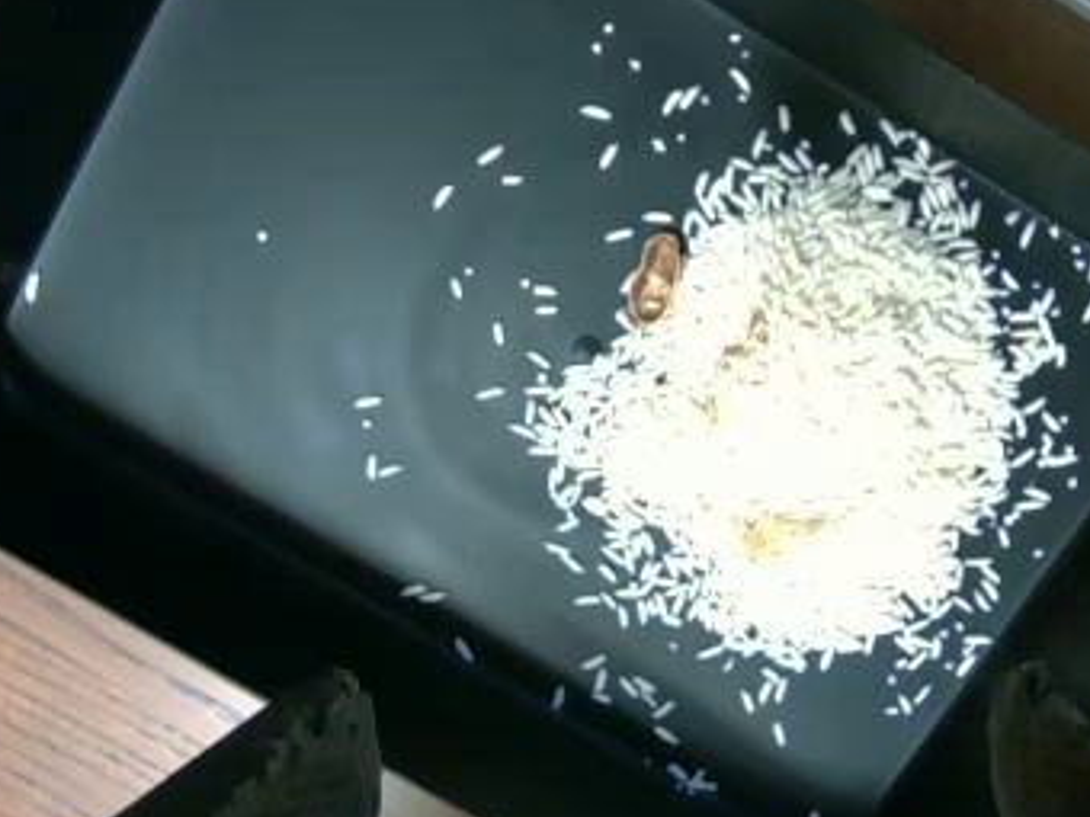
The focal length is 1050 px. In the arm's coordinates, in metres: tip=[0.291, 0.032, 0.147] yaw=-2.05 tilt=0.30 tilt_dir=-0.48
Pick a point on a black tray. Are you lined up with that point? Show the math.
Black tray: at (136, 443)
Spot straight below the gripper: (670, 400)
Error right in the image ~ -0.131 m
Error up in the image ~ -0.014 m
Image right, in the arm's axes = (cos(yaw), sin(yaw)) = (cos(-2.05), sin(-2.05)) = (-0.461, -0.887)
Image up, in the arm's axes = (-sin(yaw), cos(yaw)) = (0.887, -0.461)
Move = error right * image right + error up * image up = -0.131 * (-0.461, -0.887) + (-0.014) * (0.887, -0.461) = (0.048, 0.123) m
Target = tip + move = (0.291, 0.032) + (0.048, 0.123) = (0.339, 0.155) m
Length of the move = sqrt(0.048**2 + 0.123**2) = 0.132 m
Lined up (within 0.02 m)? 0.132 >= 0.02, so no
